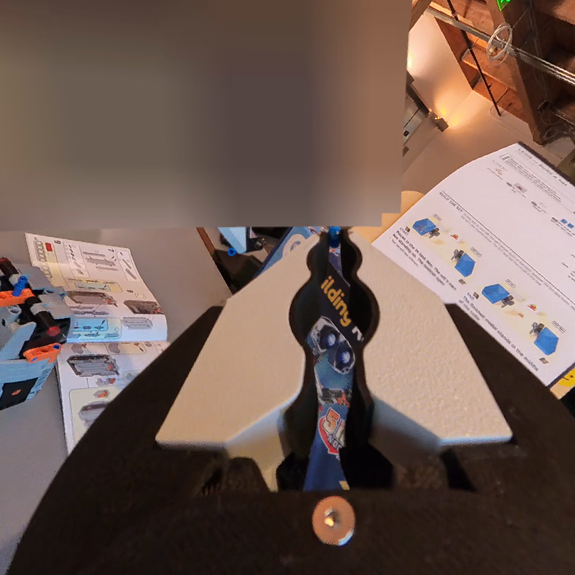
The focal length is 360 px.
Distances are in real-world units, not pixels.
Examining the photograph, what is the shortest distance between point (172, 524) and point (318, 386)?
0.362 meters

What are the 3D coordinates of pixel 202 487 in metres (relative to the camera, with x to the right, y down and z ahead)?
(-0.012, 0.031, 0.063)

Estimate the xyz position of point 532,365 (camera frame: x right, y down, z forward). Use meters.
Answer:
(0.295, 0.092, 0.399)

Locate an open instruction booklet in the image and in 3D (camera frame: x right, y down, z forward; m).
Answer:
(102, 292), at (-0.218, 0.003, 0.490)

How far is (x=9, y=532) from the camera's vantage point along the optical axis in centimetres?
29.8

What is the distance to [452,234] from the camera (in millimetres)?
472

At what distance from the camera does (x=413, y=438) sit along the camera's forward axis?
6.5 cm

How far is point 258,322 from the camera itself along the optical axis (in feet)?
0.304

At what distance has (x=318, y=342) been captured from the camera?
41.1cm

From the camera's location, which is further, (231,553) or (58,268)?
(58,268)

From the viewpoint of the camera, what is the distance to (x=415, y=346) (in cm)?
8.0

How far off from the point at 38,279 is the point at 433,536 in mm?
348

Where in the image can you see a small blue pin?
(333, 232)

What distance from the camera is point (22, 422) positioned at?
353mm

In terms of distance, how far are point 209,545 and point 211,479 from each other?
0.012m

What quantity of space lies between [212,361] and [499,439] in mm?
59

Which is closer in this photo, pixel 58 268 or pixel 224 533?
pixel 224 533

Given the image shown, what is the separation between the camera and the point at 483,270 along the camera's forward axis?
1.462ft
